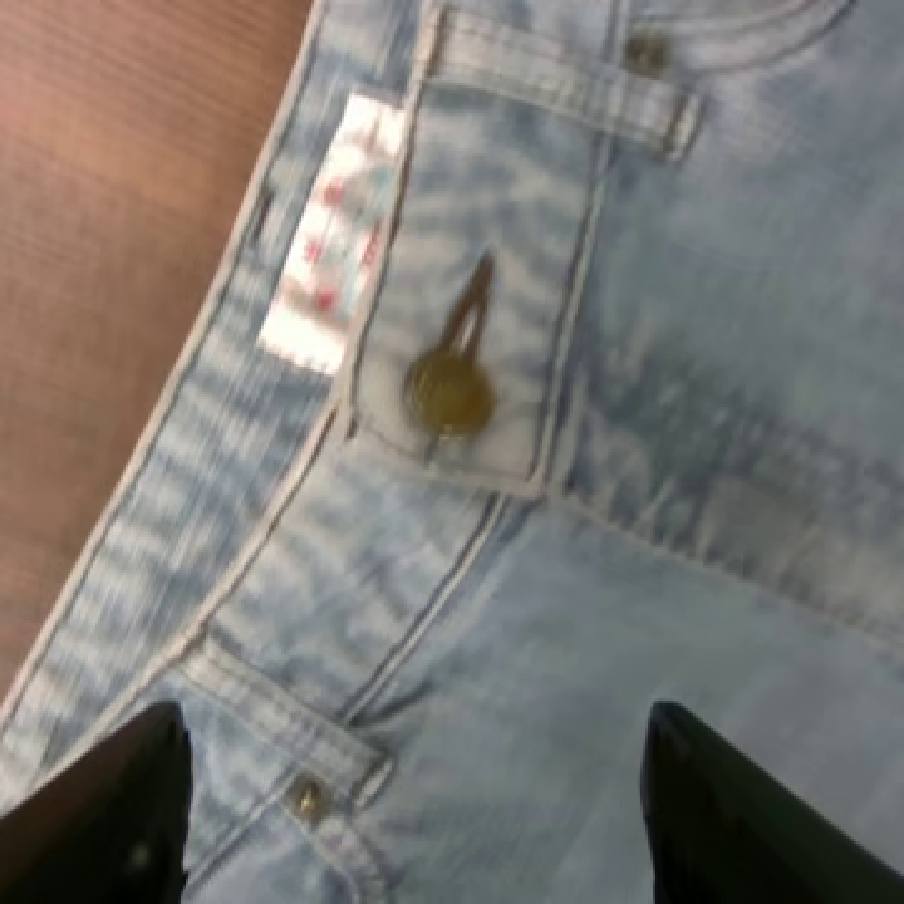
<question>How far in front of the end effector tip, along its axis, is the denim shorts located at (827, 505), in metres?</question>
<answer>0.089 m</answer>
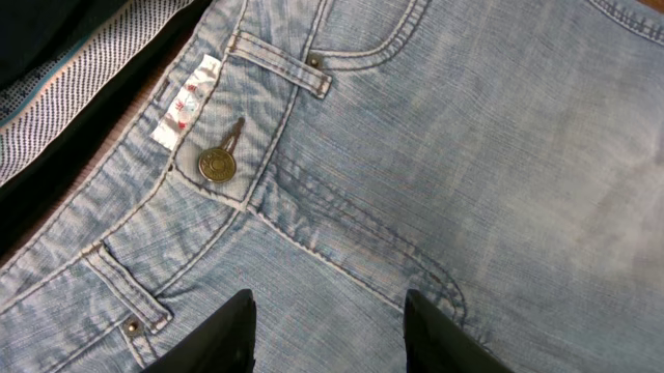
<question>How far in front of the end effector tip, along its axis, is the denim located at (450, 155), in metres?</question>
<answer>0.117 m</answer>
